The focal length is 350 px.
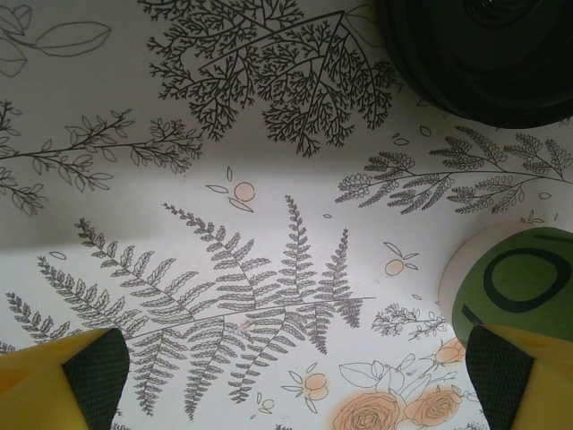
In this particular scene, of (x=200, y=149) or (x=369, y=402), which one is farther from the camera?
(x=369, y=402)

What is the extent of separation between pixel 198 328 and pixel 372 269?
0.252 ft

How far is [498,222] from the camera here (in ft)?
0.51

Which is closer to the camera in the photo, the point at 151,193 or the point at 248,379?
the point at 151,193

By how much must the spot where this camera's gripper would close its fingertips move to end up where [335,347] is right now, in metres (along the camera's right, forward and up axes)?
(0.019, 0.066, -0.026)

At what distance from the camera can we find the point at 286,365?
158 mm

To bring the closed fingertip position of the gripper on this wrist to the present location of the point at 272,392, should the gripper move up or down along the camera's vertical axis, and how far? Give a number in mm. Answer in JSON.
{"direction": "down", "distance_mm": 48}

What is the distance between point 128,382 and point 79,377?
0.259 ft

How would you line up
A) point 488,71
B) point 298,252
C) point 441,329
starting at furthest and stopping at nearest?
point 441,329 > point 298,252 > point 488,71

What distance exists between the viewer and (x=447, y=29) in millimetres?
107

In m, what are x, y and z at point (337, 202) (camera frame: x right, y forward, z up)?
(0.018, 0.135, 0.005)

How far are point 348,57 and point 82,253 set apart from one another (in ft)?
0.38

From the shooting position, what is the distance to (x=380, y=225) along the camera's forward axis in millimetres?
143

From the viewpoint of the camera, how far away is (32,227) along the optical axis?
0.12m

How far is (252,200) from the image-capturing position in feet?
0.42

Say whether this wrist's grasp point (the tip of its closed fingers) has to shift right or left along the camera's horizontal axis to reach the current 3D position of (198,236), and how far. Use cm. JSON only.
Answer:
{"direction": "left", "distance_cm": 3.5}

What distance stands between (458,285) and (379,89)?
90 mm

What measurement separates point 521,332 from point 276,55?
10.5 cm

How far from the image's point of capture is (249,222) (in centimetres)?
13.1

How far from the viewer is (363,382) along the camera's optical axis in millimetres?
172

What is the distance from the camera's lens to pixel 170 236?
12.6cm

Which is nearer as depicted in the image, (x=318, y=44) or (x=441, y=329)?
(x=318, y=44)

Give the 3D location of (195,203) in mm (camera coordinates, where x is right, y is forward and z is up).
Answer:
(-33, 124, 4)

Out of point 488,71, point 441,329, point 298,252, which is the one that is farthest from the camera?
point 441,329

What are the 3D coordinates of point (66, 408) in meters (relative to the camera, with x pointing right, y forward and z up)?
(-0.046, 0.072, -0.040)

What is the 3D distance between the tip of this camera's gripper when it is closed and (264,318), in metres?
0.06

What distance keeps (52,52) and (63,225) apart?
5.4cm
